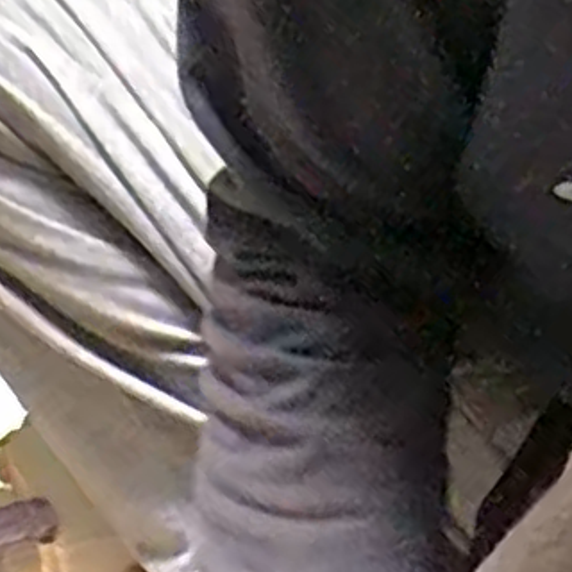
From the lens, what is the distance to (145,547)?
1.695 ft

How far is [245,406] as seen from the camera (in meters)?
0.333

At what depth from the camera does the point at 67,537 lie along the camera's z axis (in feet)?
1.905

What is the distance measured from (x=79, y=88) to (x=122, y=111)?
0.064 feet

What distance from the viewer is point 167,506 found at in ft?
1.610

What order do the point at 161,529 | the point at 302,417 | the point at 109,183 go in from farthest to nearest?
the point at 161,529
the point at 109,183
the point at 302,417

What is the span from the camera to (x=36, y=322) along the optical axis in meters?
0.457

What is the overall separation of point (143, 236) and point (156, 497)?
12.9cm

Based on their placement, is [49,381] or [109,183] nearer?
[109,183]

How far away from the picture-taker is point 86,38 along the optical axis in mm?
444

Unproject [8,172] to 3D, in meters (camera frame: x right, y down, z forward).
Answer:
(-0.115, -0.047, 0.442)

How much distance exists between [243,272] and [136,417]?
0.585ft

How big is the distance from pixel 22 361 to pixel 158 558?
113 mm

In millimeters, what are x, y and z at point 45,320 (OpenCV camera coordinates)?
(-102, 15, 455)

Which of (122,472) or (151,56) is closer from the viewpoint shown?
(151,56)

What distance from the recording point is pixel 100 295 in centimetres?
44.8

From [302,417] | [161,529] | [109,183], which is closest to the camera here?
[302,417]

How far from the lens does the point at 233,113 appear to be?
318 mm

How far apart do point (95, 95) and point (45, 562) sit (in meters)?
0.272

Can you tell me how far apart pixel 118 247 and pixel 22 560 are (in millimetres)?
243

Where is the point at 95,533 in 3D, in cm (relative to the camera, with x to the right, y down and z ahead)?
(-10.5, 13.7, 58.9)

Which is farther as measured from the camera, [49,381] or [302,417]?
[49,381]

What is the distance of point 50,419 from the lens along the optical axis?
509 millimetres
